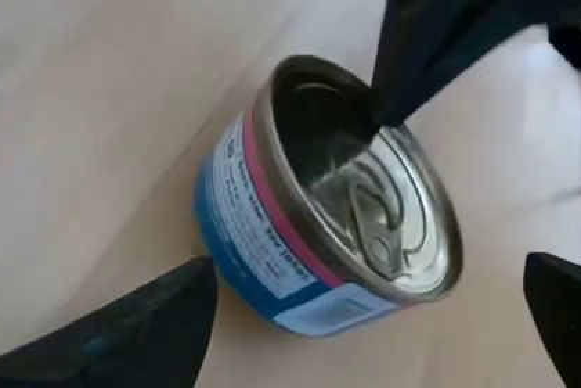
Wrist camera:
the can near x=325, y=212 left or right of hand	left
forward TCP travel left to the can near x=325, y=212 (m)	0.025
